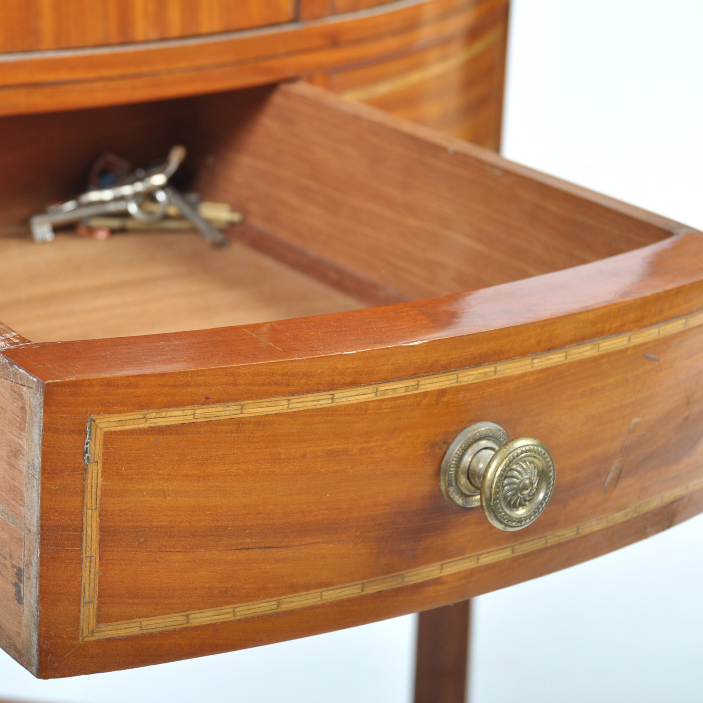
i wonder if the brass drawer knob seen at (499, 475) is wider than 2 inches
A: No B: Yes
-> A
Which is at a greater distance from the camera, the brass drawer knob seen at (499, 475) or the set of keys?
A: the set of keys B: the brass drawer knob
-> A
